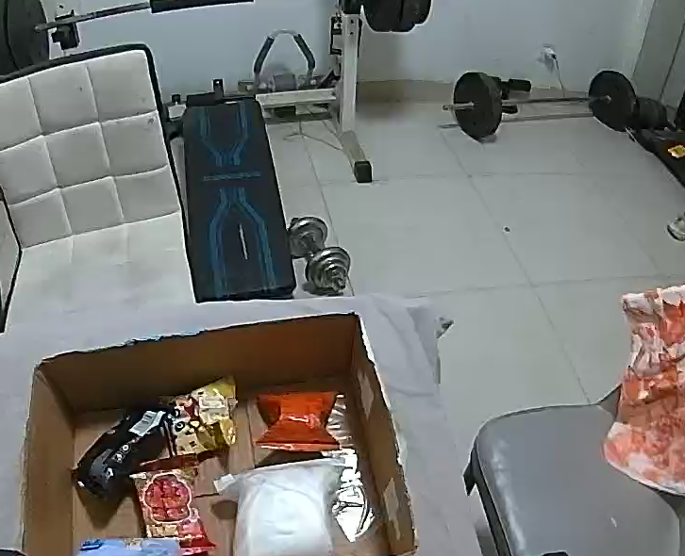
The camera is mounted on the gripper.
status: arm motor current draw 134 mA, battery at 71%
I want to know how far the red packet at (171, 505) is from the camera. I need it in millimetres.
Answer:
517
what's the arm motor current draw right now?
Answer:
134 mA
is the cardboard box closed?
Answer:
no, it's open at the top and you can see the packets inside.
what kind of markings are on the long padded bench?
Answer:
it has blue line patterns on a dark background.
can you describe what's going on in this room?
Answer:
it looks like a room with gym gear, including barbells, a dumbbell and a padded bench on a pale tiled floor. in front there's an open cardboard box with several colorful packets in it, sitting on a surface covered with a light cloth. there are seats on both sides, and a patterned orange and white cloth on the right.
